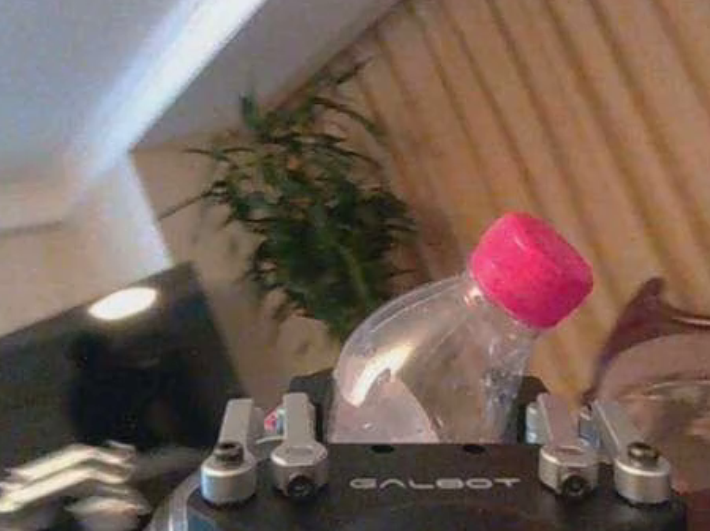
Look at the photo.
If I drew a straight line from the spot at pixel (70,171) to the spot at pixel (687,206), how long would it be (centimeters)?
293.3 cm

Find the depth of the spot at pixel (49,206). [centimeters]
334.2 cm

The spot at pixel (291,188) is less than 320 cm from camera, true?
yes

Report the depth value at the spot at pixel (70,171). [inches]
130.2 in

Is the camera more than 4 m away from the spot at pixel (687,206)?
no

